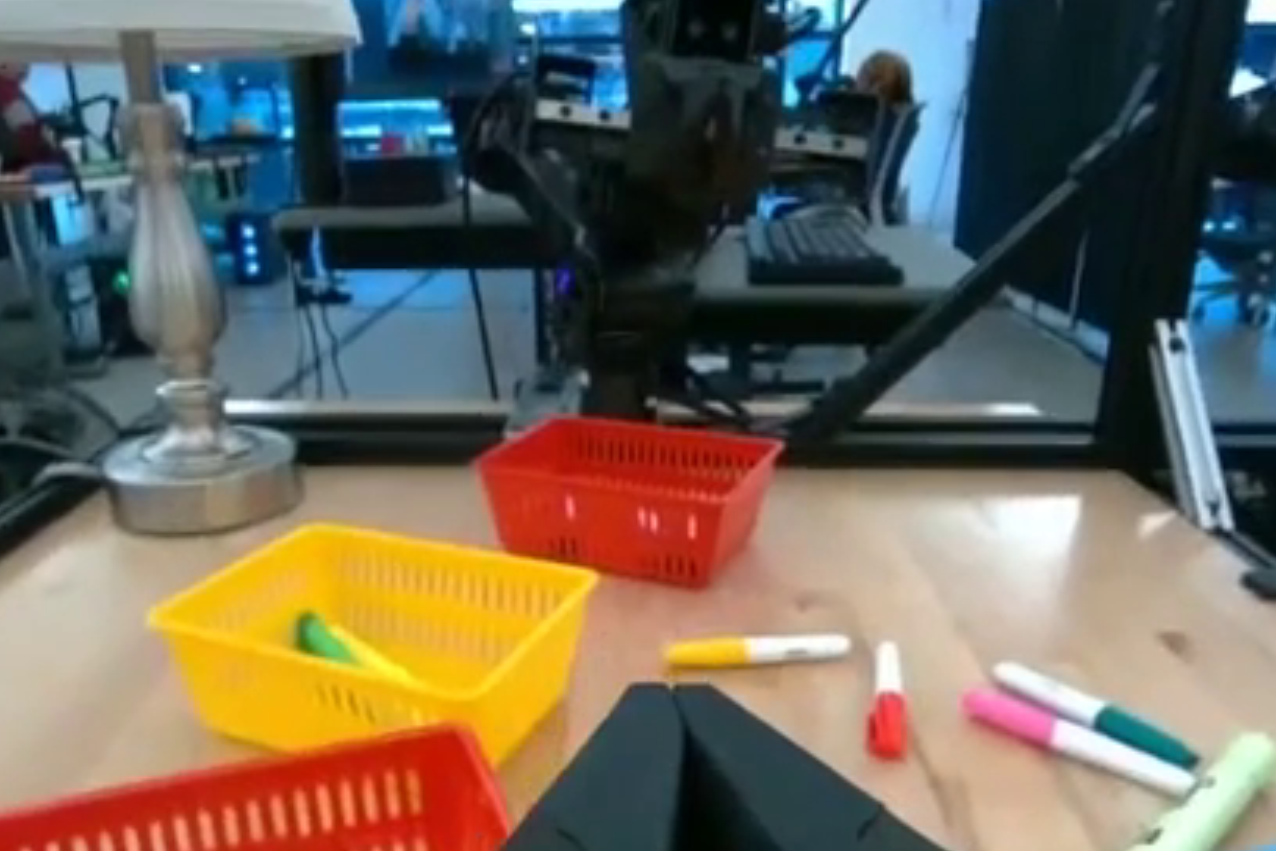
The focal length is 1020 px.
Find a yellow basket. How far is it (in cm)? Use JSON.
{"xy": [470, 611], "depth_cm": 46.2}
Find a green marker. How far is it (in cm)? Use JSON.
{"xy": [1074, 705], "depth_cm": 41.7}
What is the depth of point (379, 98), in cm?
112.6
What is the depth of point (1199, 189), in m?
0.637
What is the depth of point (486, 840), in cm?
30.0
